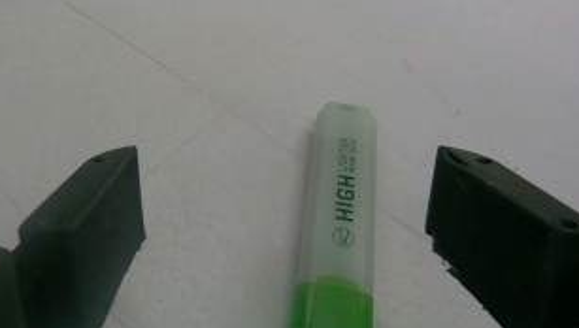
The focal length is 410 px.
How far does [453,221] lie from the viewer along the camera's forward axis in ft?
0.303

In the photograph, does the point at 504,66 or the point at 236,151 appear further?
the point at 504,66

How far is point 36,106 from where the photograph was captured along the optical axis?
0.585 feet

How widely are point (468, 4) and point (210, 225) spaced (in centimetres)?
21.5

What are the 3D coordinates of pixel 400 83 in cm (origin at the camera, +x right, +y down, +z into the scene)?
(5.6, -4.1, 21.4)

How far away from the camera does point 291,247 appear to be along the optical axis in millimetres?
155

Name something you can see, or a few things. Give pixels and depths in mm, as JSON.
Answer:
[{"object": "marker", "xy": [334, 253], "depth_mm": 138}]

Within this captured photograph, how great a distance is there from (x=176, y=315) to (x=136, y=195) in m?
0.061

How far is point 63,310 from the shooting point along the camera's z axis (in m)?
0.066

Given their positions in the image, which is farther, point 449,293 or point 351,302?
point 449,293

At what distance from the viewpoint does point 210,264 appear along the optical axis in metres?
0.146

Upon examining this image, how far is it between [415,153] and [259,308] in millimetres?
97

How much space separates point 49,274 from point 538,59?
0.848ft

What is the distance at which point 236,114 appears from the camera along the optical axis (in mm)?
189

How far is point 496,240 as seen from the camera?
81 mm

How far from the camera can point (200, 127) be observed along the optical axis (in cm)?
18.2

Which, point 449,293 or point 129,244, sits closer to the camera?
point 129,244

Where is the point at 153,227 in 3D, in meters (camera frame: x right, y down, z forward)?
(-0.052, 0.024, 0.152)
